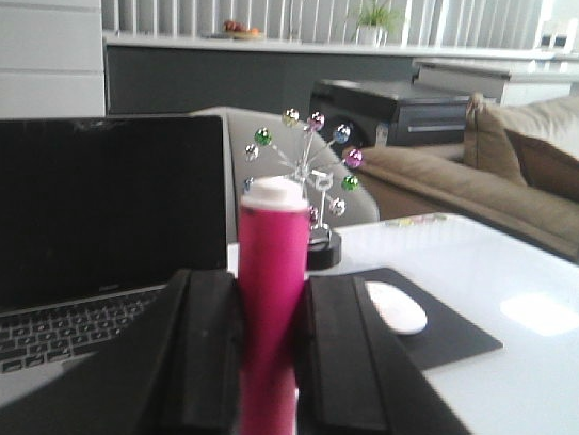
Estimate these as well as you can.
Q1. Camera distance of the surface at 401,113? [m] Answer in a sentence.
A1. The surface at 401,113 has a depth from the camera of 1.89 m.

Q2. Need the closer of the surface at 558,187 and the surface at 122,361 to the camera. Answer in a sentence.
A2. Of the surface at 122,361 and the surface at 558,187, the one nearer the lens is the surface at 122,361.

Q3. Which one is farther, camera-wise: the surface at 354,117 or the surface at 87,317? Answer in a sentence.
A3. Given the surface at 354,117 and the surface at 87,317, the farther one from the lens is the surface at 354,117.

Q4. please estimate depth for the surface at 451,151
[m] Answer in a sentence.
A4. From the lens, the surface at 451,151 is about 1.93 m away.

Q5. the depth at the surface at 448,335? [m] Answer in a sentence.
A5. Along the camera's viewing axis, the surface at 448,335 is 0.60 m out.

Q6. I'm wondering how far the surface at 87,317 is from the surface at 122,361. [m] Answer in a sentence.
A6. The distance from the surface at 122,361 to the surface at 87,317 is 0.53 m.

